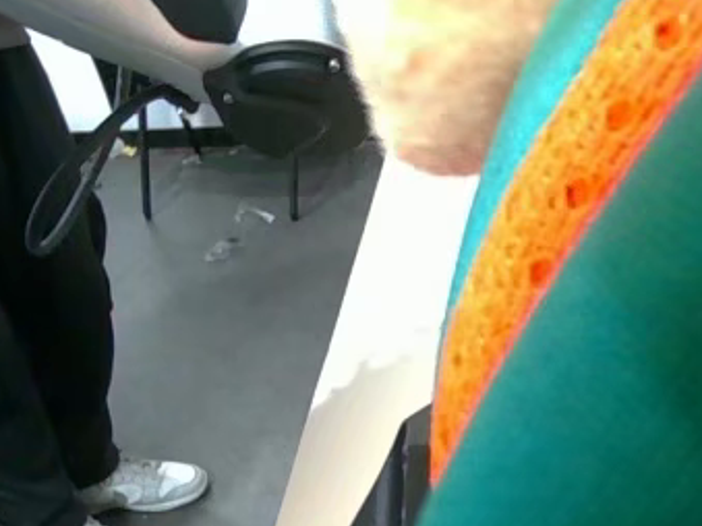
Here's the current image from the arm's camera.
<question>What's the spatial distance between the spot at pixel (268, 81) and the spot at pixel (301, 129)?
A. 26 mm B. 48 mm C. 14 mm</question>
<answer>A</answer>
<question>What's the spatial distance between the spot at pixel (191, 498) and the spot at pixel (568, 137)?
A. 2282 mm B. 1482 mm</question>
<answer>B</answer>
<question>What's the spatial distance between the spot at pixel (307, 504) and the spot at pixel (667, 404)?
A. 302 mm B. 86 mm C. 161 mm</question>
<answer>A</answer>
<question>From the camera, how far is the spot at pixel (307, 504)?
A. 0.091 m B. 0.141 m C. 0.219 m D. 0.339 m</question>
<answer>D</answer>
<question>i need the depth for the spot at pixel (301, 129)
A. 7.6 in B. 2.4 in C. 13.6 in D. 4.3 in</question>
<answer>C</answer>
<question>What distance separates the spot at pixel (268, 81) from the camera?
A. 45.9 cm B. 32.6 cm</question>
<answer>B</answer>
